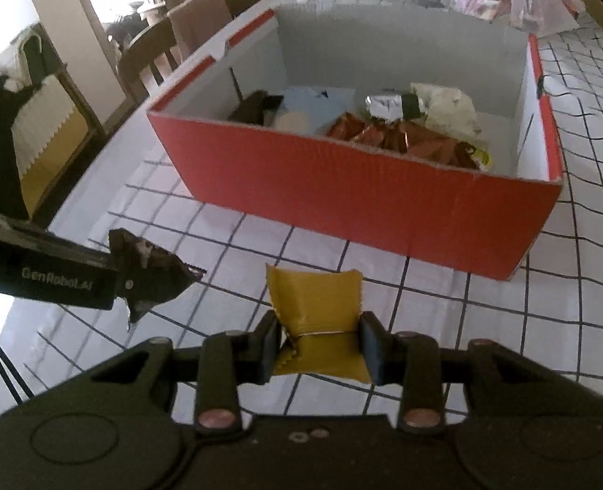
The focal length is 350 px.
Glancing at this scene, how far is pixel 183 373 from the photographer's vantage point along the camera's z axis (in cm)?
8.6

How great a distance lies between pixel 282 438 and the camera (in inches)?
2.09

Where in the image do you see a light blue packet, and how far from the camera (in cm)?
(315, 104), 29.0 cm

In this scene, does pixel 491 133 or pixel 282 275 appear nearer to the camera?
pixel 282 275

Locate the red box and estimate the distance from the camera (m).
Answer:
(352, 191), 0.203 m

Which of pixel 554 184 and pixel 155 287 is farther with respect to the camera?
pixel 155 287

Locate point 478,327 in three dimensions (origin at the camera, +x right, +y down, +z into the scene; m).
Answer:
(0.118, 0.056, 0.207)

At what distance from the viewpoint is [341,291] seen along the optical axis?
5.51 inches

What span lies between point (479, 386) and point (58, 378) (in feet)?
1.06

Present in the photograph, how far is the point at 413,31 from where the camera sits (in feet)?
0.93

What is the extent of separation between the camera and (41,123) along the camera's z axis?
1311 millimetres

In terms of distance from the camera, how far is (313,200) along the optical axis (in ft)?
0.76

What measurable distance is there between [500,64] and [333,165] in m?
0.23

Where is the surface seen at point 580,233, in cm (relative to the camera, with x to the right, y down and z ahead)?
(23.3, -0.8, 22.3)

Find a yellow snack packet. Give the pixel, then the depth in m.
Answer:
(317, 308), 0.136 m

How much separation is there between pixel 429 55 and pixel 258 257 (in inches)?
10.18

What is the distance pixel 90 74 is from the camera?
63.29 inches

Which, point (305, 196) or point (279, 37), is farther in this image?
point (279, 37)

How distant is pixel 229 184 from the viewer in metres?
0.26

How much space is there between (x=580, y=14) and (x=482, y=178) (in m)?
0.76
